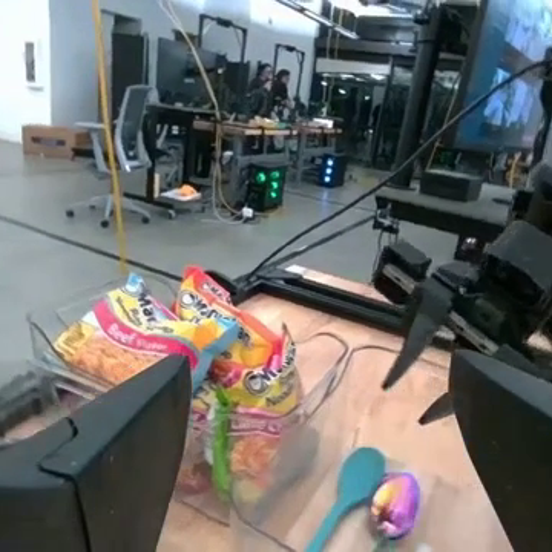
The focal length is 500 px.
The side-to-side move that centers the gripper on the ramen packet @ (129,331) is 128 millimetres left.
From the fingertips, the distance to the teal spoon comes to 371 millimetres.
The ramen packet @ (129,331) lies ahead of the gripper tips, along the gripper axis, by 274 millimetres.
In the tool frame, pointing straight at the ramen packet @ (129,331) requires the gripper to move down.
